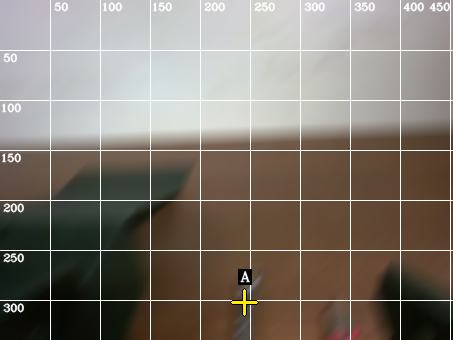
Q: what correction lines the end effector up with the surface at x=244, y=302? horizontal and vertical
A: Right 1.4 cm; down 17.4 cm.
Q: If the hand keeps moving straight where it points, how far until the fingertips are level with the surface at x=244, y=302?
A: Roughly 14.8 cm.
